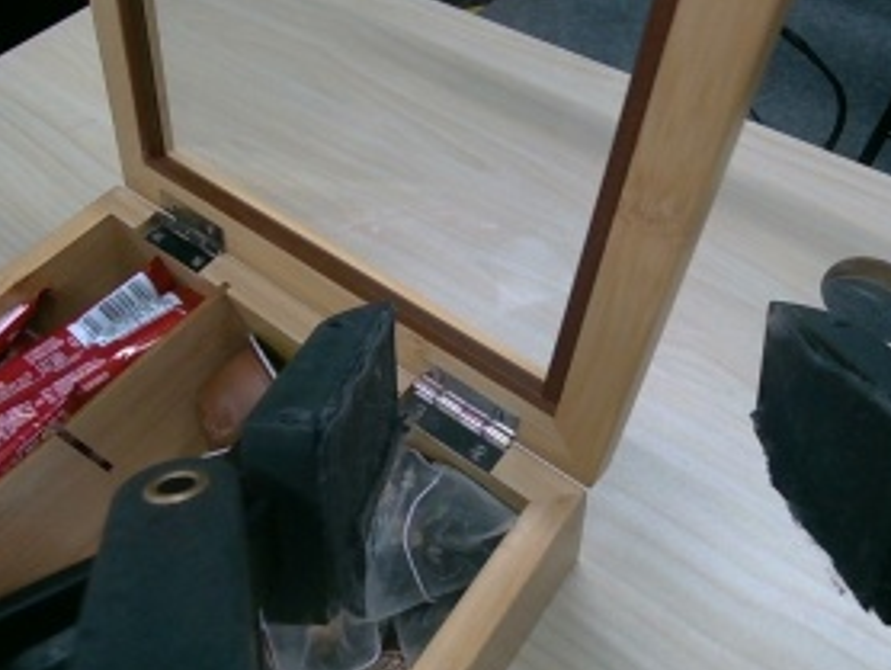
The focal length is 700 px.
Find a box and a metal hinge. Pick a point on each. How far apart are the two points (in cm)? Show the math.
Box: at (299, 251), depth ≈ 24.3 cm
Metal hinge: at (450, 408), depth ≈ 22.3 cm
Gap in the image plane ≈ 7.5 cm
Depth gap = 24.3 − 22.3 = 2.0 cm
Distance = √(gap in the image plane² + depth gap²) = √(7.5² + 2.0²) = 7.8 cm
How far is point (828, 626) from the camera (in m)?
0.25
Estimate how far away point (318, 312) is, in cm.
24.6
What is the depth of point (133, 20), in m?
0.24
